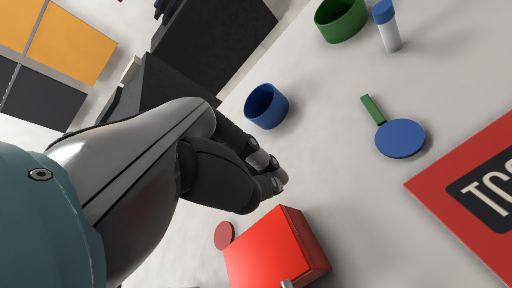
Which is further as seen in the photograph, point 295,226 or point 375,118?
point 375,118

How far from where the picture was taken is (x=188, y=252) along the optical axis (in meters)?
0.49

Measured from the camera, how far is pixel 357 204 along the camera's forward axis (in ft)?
0.94

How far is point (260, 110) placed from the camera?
50.3cm

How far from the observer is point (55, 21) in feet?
8.09

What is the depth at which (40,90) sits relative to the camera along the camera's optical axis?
2.86 meters

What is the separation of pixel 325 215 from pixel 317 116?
177 mm

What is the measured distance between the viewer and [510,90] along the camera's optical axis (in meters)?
0.23

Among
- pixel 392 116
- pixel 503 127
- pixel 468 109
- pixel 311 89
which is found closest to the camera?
pixel 503 127

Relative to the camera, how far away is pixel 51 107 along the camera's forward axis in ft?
9.96

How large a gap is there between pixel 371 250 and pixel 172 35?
2133 mm

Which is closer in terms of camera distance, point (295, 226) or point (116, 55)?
point (295, 226)

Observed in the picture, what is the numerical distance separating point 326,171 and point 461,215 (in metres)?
0.16

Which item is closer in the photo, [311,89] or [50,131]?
[311,89]

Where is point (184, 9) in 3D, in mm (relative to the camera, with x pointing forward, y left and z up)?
(1757, 608, 1143)

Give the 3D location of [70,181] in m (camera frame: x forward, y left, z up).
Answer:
(0.051, 0.045, -0.009)

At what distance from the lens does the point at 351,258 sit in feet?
0.87

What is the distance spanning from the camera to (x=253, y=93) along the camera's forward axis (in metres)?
0.48

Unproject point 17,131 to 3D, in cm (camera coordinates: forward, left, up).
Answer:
(322.6, 372.1, 19.5)

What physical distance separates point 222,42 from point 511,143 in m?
2.15

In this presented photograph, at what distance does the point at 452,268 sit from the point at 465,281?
0.039 feet

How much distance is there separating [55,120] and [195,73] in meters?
2.68

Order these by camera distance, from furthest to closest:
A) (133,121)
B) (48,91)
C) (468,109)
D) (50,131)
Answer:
(50,131)
(48,91)
(468,109)
(133,121)
